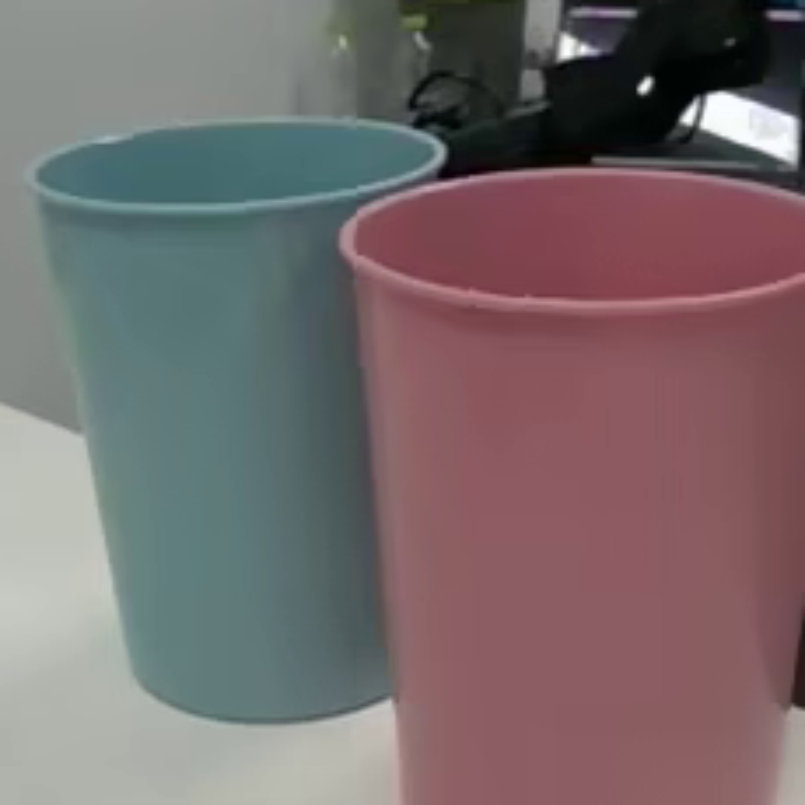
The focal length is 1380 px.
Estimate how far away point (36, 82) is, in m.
1.69
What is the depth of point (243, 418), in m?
0.52
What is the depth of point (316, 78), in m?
2.05
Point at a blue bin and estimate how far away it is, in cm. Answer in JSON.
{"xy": [211, 316], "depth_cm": 49.6}
